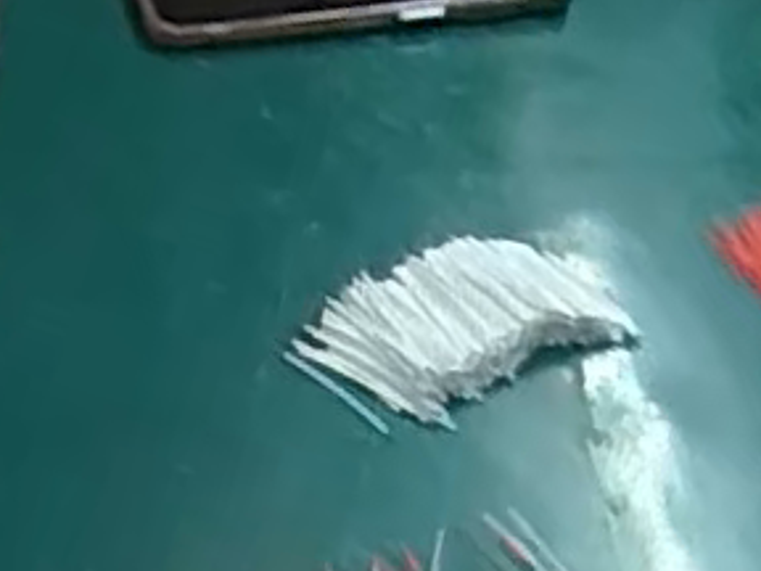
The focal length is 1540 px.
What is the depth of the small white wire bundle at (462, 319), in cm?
47.7
